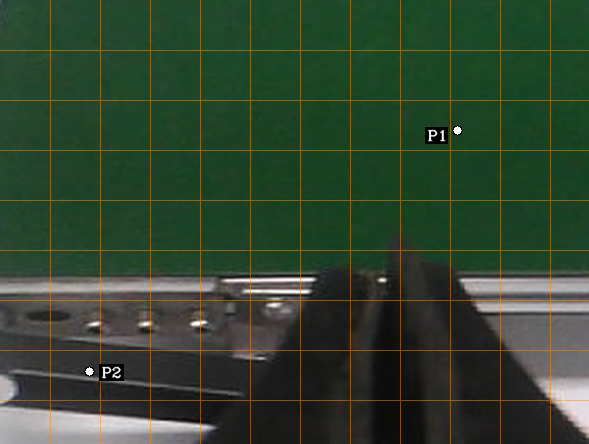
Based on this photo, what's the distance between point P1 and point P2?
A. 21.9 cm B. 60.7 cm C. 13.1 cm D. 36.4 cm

C.

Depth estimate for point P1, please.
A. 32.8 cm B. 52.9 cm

A.

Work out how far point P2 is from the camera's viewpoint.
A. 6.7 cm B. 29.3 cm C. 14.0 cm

B.

